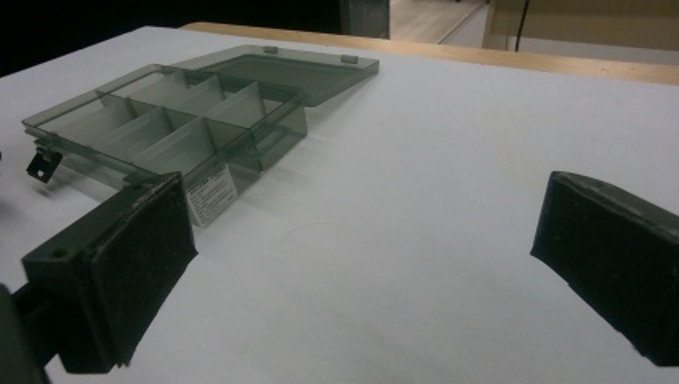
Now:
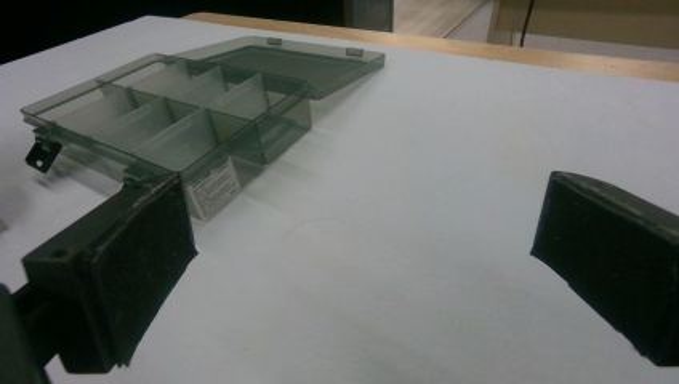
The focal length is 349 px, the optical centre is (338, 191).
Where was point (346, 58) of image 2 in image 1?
[341, 65]
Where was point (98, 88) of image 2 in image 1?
[97, 99]
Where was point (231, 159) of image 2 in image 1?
[228, 166]
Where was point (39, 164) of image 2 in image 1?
[40, 173]
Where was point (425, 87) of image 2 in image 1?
[419, 92]
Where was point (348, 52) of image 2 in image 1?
[343, 59]
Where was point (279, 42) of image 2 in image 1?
[275, 50]
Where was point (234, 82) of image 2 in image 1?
[231, 91]
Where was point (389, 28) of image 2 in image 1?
[386, 34]
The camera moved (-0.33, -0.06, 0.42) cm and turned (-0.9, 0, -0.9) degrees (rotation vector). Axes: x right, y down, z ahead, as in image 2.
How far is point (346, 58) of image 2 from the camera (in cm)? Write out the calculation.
Same point in image 1: (341, 65)
Lens distortion: small
With the camera's turn undone = (341, 65) rotated by (0.9, 0, 0.9) degrees = (343, 59)
Disparity in x = 343 - 346 = -3 px, too small to triangulate
Estimated depth ≈ 39.8 cm
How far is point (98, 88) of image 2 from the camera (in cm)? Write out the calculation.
Same point in image 1: (97, 99)
Lens distortion: small
With the camera's turn undone = (97, 99) rotated by (0.9, 0, 0.9) degrees = (97, 89)
Disparity in x = 97 - 98 = -1 px, too small to triangulate
Estimated depth ≈ 31.6 cm
